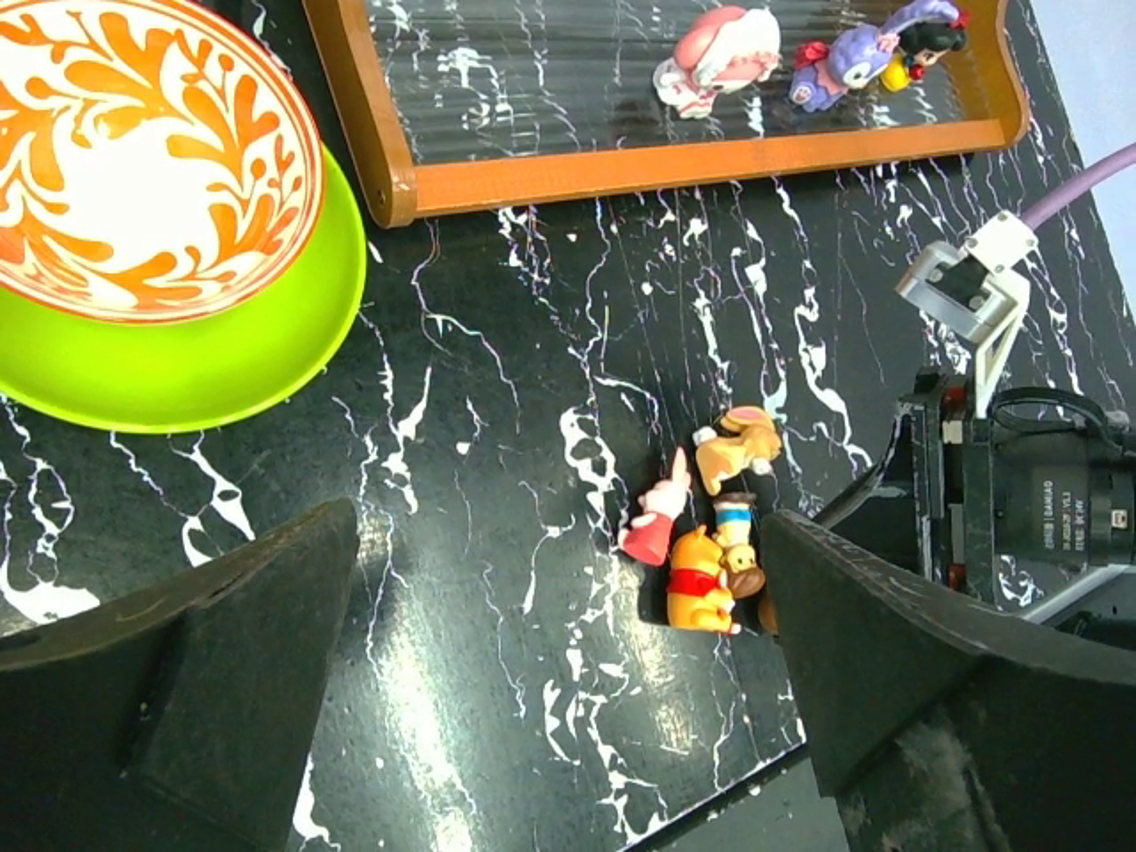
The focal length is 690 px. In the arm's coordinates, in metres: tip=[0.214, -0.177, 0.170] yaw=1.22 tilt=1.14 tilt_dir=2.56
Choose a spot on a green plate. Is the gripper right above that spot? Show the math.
Green plate: at (199, 373)
Where the gripper would land: (393, 551)
Gap right in the picture ≈ -0.080 m
Gap up in the picture ≈ 0.063 m
Picture right, in the arm's axes = (cos(yaw), sin(yaw)) = (cos(1.22), sin(1.22)) = (0.344, 0.939)
Picture up, in the arm's axes = (-sin(yaw), cos(yaw)) = (-0.939, 0.344)
Move = gap right · picture right + gap up · picture up = -0.080 · (0.344, 0.939) + 0.063 · (-0.939, 0.344) = (-0.087, -0.053) m
New position = tip + move = (0.214, -0.177) + (-0.087, -0.053) = (0.127, -0.230) m
Distance to move = √((-0.087)² + (-0.053)²) = 0.102 m
Lined up (within 0.02 m)? 0.102 ≥ 0.02, so no
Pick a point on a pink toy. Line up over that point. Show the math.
Pink toy: at (645, 540)
Where the gripper would land: (393, 551)
Gap right in the picture ≈ 0.110 m
Gap up in the picture ≈ 0.007 m
Picture right, in the arm's axes = (cos(yaw), sin(yaw)) = (cos(1.22), sin(1.22)) = (0.344, 0.939)
Picture up, in the arm's axes = (-sin(yaw), cos(yaw)) = (-0.939, 0.344)
Move = gap right · picture right + gap up · picture up = 0.110 · (0.344, 0.939) + 0.007 · (-0.939, 0.344) = (0.031, 0.106) m
New position = tip + move = (0.214, -0.177) + (0.031, 0.106) = (0.245, -0.071) m
Distance to move = √(0.031² + 0.106²) = 0.110 m
Already lined up (within 0.02 m)? 0.110 ≥ 0.02, so no
